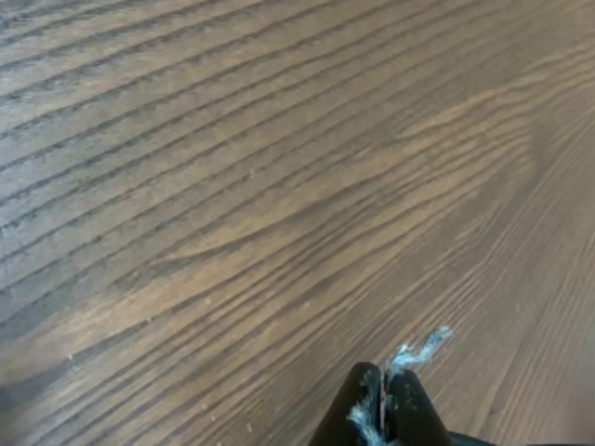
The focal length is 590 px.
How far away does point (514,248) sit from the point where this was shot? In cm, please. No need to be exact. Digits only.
38
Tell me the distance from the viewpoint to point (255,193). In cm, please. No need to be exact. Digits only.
22
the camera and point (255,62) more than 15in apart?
No
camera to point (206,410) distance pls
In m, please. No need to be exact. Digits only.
0.20
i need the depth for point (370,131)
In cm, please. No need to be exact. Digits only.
27
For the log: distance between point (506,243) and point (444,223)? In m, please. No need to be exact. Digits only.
0.08
